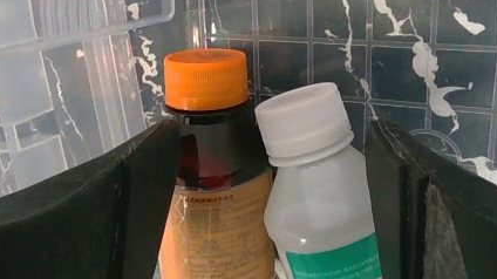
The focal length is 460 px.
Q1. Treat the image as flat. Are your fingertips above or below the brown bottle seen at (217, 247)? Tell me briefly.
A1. In the image, the fingertips are above the brown bottle seen at (217, 247).

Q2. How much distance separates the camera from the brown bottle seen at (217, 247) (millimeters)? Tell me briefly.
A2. In this image, the depth of the brown bottle seen at (217, 247) is roughly 154 millimetres.

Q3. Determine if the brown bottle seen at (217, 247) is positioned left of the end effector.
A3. yep

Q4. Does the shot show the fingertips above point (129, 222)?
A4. Yep.

